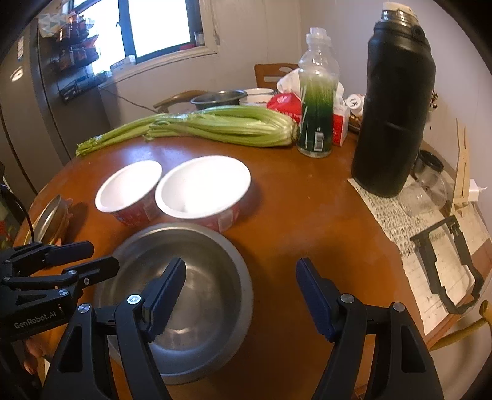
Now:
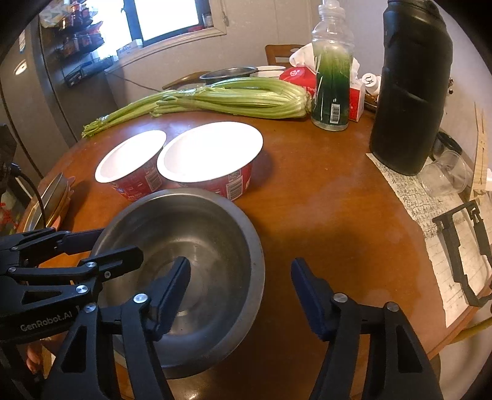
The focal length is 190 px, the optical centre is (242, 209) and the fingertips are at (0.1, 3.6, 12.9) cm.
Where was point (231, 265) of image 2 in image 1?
[224, 289]
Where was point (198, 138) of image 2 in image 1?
[192, 173]
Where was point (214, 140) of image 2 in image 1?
[206, 174]
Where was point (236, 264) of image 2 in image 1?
[228, 288]
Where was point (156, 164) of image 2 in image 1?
[154, 197]
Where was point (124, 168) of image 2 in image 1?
[123, 199]
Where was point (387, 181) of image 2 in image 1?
[367, 205]
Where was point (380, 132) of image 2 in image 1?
[361, 160]
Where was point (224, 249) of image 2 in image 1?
[217, 275]
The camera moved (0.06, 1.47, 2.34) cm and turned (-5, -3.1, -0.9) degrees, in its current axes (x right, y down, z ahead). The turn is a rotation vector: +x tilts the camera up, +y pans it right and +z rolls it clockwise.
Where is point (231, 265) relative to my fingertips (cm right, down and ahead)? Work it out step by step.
In image 1: (224, 289)
Lens distortion: small
With the camera's turn undone = (224, 289) rotated by (5, 3.1, 0.9) degrees = (234, 270)
Disparity in y = 270 − 265 = 5 px, too small to triangulate
Depth by eye ≈ 14.1 cm
Right of the camera = (x − centre x) × depth ÷ focal length = (231 − 242) × 14.1 ÷ 190 = -0.8 cm
Down from the camera = (y − centre y) × depth ÷ focal length = (265 − 209) × 14.1 ÷ 190 = 4.2 cm
From the fingertips = (right, down, depth) − fingertips = (-0.8, 4.2, 14.1) − (0.1, 3.6, 12.9) = (-0.9, 0.6, 1.2) cm
Between the fingers? maybe
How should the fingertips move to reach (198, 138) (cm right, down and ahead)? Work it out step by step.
In image 1: (192, 173)
Lens distortion: too large to triangulate
Depth by eye ≈ 21.4 cm
Right of the camera ≈ -5.3 cm
Down from the camera ≈ -8.6 cm
From the fingertips = (right, down, depth) − fingertips = (-5.3, -8.6, 21.4) − (0.1, 3.6, 12.9) = (-5.4, -12.2, 8.5) cm
Between the fingers? no
